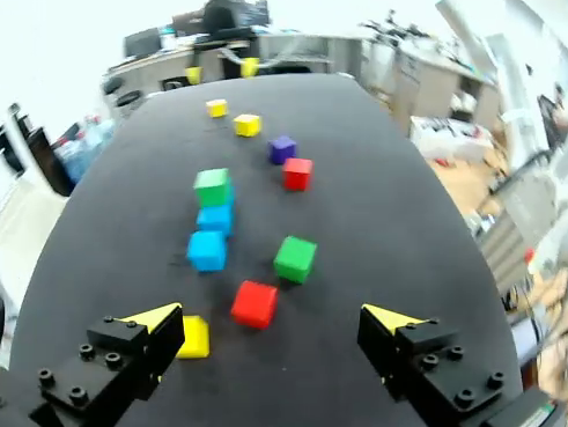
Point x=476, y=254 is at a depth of 247 mm.
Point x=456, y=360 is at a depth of 53 mm.
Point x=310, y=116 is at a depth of 489 mm.
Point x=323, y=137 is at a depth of 429 mm.
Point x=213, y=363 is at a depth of 183 mm.
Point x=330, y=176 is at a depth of 350 mm.
